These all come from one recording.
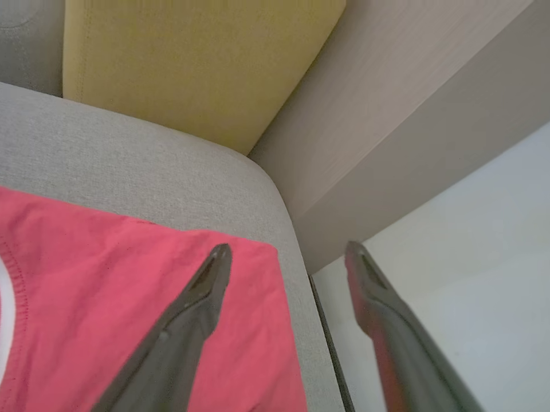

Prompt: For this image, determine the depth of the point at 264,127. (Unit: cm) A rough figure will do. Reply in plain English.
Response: I'd estimate 49 cm.

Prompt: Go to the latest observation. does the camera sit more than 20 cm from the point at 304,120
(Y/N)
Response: Y

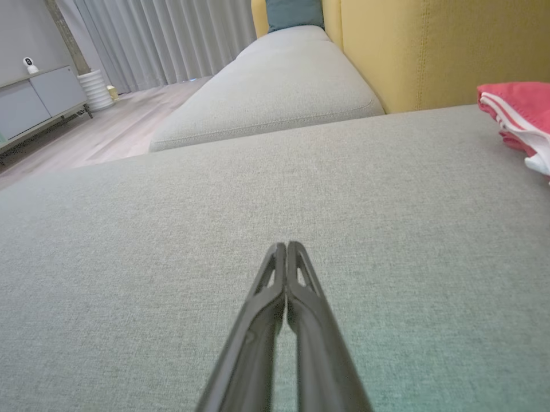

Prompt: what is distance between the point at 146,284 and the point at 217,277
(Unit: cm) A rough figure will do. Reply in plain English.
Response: Close to 6 cm.

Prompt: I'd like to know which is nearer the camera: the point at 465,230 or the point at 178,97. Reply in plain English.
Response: Looks like the point at 465,230.

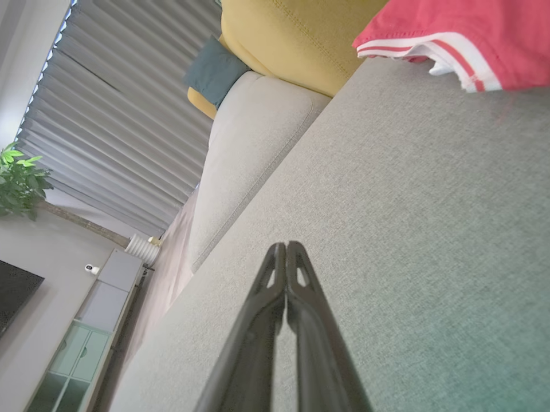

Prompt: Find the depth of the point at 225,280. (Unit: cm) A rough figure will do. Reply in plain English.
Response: 34 cm from the camera.

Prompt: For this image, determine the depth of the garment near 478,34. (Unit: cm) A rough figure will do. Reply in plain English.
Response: Looks like 16 cm.

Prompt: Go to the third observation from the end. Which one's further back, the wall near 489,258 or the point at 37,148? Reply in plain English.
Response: Looks like the wall near 489,258.

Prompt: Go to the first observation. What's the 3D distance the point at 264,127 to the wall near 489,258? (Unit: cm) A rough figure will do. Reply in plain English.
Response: 41 cm

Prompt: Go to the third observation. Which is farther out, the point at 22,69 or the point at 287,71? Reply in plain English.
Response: The point at 22,69 is the more distant one.

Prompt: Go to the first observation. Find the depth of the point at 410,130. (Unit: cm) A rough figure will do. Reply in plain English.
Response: Somewhere near 35 cm.

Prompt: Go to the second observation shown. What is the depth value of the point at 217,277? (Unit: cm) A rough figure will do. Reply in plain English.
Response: Depth: 20 cm.

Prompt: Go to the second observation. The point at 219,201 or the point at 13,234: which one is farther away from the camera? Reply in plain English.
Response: I think the point at 13,234.

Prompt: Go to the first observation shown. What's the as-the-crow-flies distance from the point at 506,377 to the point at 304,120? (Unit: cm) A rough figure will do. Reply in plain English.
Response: Approximately 48 cm.

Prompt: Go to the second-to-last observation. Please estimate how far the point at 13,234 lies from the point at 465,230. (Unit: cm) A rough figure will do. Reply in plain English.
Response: Straight line: 46 cm.

